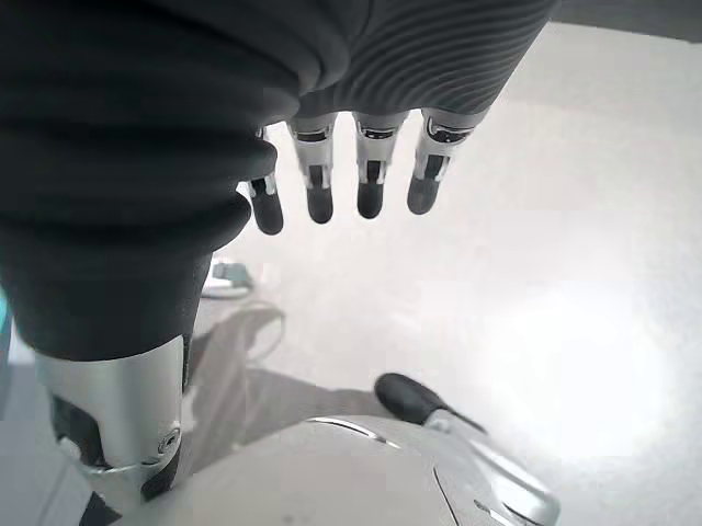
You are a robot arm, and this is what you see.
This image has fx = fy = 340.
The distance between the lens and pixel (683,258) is 48.3cm.
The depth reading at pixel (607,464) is 46.5cm.
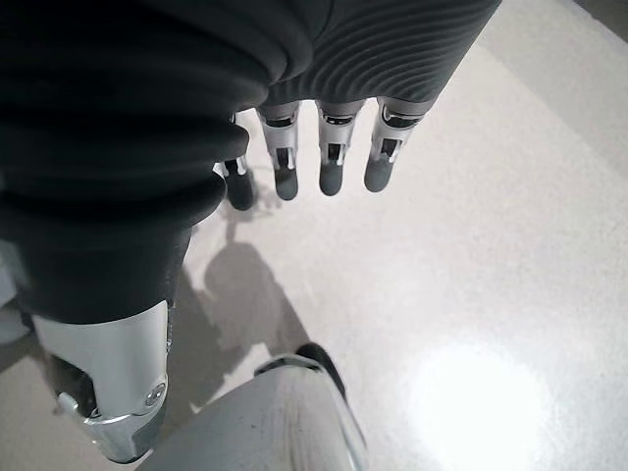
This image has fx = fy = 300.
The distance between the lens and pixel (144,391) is 7.2cm.
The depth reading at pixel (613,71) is 46.0cm.
